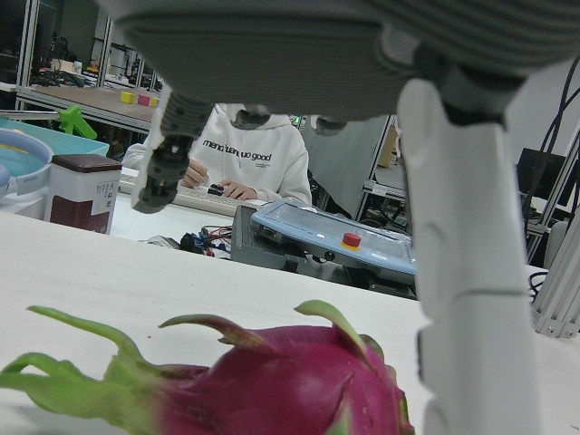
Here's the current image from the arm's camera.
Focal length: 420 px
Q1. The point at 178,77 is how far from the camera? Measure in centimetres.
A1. 9.6 cm

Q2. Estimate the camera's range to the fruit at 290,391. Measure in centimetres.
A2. 18.0 cm

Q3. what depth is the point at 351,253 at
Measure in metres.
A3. 0.651 m

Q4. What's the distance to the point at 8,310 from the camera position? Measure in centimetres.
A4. 33.1 cm

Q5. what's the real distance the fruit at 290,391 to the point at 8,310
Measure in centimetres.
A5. 27.0 cm

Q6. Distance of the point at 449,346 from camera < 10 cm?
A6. yes

